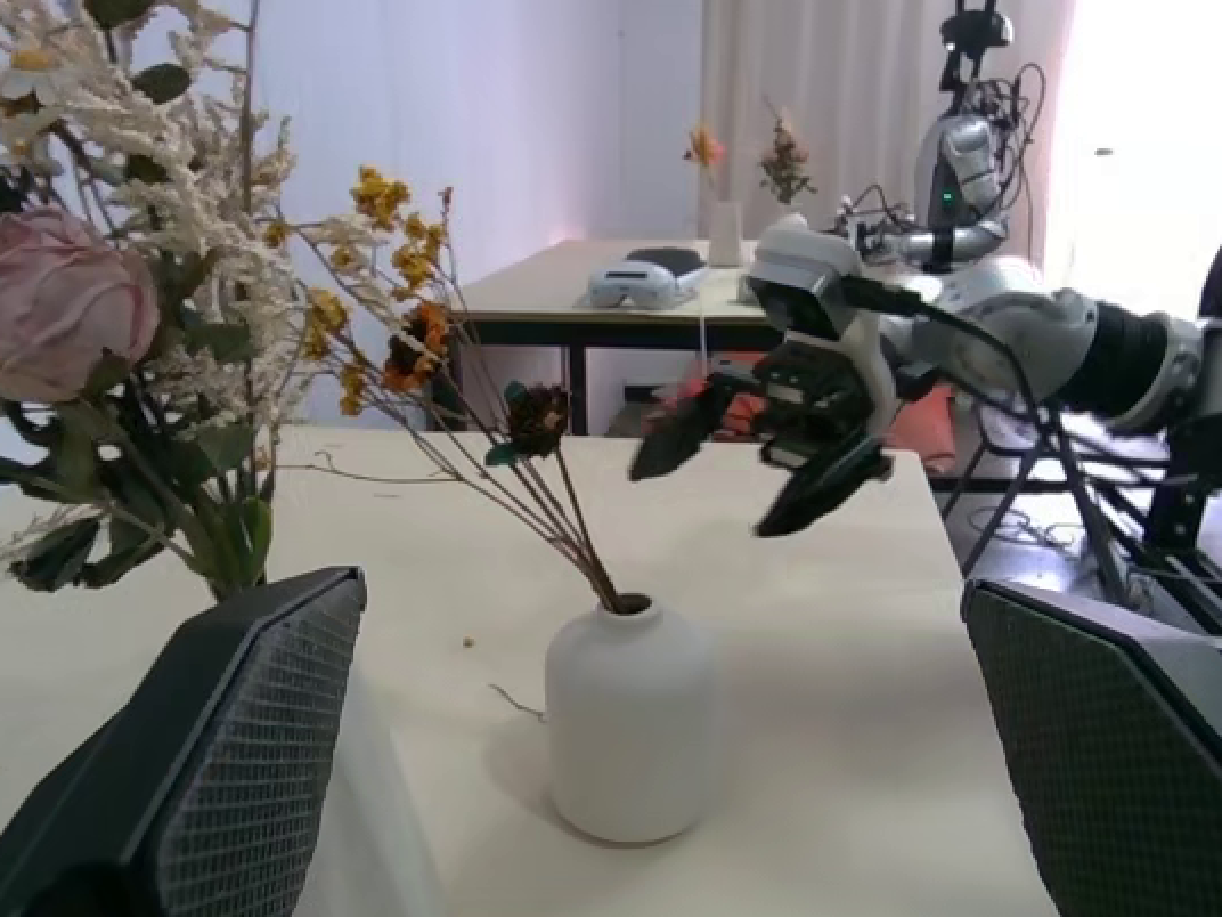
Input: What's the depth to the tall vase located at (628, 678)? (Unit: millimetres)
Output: approx. 348 millimetres
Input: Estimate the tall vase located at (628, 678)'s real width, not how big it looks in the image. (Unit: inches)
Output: approx. 2.8 inches
